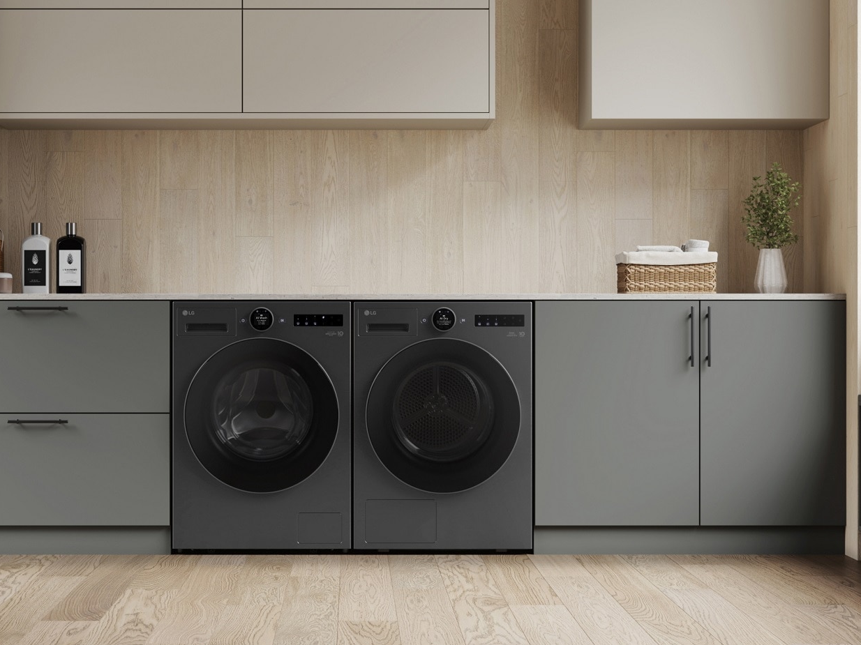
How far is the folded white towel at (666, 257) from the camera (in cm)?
316.6
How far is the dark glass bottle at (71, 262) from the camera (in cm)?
332.2
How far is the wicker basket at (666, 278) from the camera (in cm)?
316.6
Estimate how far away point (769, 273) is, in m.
3.291
